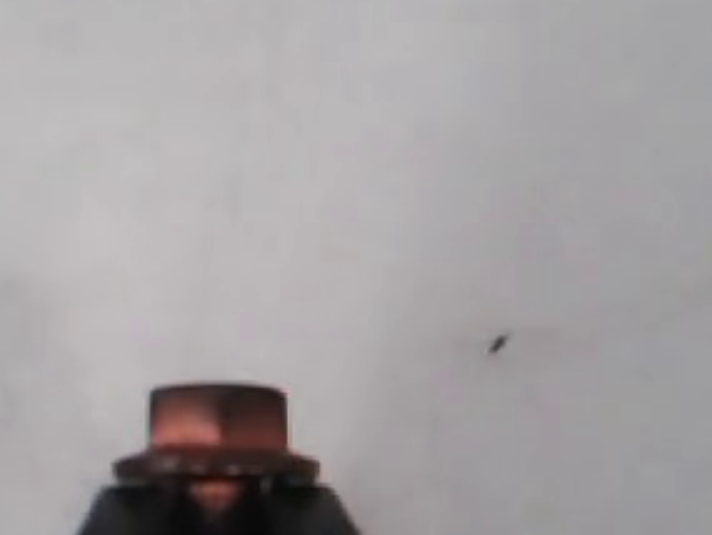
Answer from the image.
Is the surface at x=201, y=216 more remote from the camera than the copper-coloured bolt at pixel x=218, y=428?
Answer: yes
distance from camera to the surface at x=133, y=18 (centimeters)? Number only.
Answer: 28.8
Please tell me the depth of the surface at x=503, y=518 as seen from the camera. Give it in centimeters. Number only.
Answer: 26.3
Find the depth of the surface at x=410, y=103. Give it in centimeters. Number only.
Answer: 28.5
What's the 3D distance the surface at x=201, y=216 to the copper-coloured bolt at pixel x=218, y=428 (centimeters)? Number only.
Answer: 17.1
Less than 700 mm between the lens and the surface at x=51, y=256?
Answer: yes
